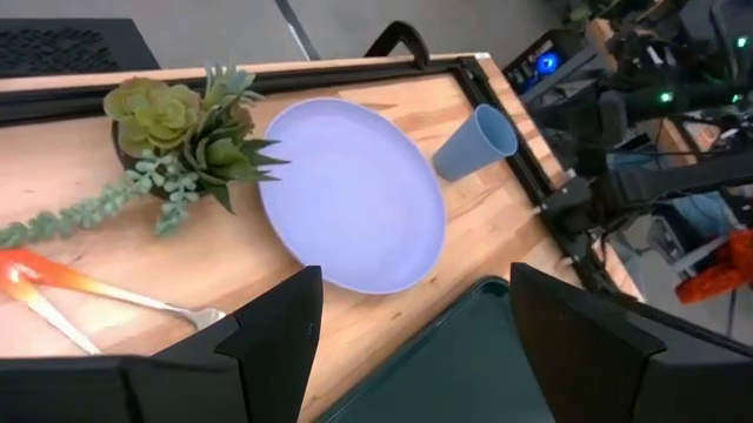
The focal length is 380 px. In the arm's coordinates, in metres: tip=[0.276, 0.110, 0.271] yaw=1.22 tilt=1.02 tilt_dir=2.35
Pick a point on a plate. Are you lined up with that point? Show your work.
Plate: at (354, 205)
Where the gripper would land if lowered straight down: (196, 381)
Error right in the image ~ 0.134 m
Error up in the image ~ 0.213 m
Image right, in the arm's axes = (cos(yaw), sin(yaw)) = (cos(1.22), sin(1.22)) = (0.344, 0.939)
Image up, in the arm's axes = (-sin(yaw), cos(yaw)) = (-0.939, 0.344)
Move = error right * image right + error up * image up = 0.134 * (0.344, 0.939) + 0.213 * (-0.939, 0.344) = (-0.154, 0.199) m
Goal = tip + move = (0.276, 0.110) + (-0.154, 0.199) = (0.122, 0.309) m
Distance to move = sqrt((-0.154)**2 + 0.199**2) = 0.252 m
Lined up (within 0.02 m)? 0.252 >= 0.02, so no
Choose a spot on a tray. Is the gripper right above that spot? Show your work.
Tray: at (455, 376)
Where the gripper would land if lowered straight down: (196, 381)
Error right in the image ~ 0.283 m
Error up in the image ~ 0.026 m
Image right, in the arm's axes = (cos(yaw), sin(yaw)) = (cos(1.22), sin(1.22)) = (0.344, 0.939)
Image up, in the arm's axes = (-sin(yaw), cos(yaw)) = (-0.939, 0.344)
Move = error right * image right + error up * image up = 0.283 * (0.344, 0.939) + 0.026 * (-0.939, 0.344) = (0.073, 0.275) m
Goal = tip + move = (0.276, 0.110) + (0.073, 0.275) = (0.349, 0.385) m
Distance to move = sqrt(0.073**2 + 0.275**2) = 0.285 m
Lined up (within 0.02 m)? 0.285 >= 0.02, so no
